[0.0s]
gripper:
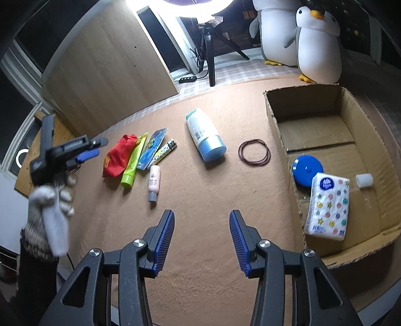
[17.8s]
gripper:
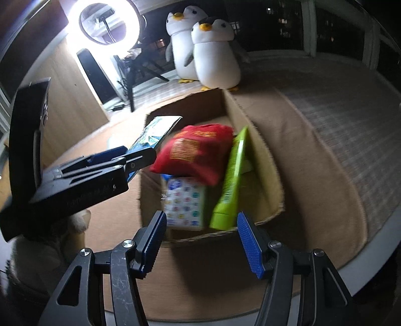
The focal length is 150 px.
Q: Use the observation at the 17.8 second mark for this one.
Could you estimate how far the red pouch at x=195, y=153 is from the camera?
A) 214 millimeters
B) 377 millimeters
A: A) 214 millimeters
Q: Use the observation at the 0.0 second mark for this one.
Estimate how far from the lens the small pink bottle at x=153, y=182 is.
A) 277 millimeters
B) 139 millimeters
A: A) 277 millimeters
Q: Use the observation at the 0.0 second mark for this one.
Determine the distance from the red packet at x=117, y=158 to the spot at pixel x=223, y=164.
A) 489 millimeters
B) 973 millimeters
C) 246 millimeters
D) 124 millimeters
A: C) 246 millimeters
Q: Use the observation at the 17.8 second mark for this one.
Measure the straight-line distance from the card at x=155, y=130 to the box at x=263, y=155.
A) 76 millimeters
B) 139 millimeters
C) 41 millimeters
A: B) 139 millimeters
